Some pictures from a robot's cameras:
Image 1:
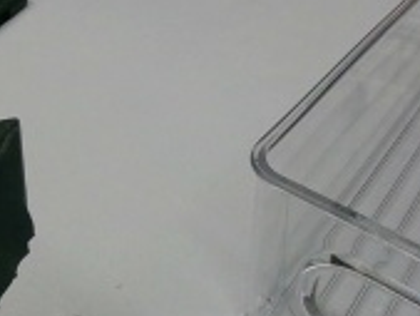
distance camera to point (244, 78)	0.29 m
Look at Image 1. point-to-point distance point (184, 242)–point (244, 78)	0.12 m
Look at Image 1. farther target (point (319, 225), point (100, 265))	point (100, 265)
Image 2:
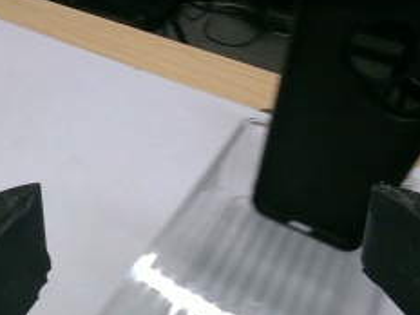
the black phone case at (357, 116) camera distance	0.21 m
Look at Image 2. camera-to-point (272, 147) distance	0.25 m
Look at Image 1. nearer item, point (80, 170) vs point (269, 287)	point (269, 287)
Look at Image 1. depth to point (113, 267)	0.20 m
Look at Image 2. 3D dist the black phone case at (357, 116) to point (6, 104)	0.31 m
